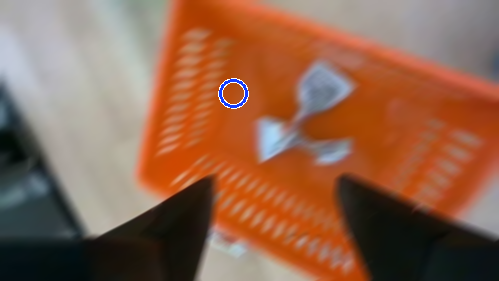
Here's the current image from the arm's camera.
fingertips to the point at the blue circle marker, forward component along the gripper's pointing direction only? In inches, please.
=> 3.1 inches
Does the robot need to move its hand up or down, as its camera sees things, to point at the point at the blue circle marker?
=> up
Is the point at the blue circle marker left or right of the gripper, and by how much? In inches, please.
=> 0.9 inches left
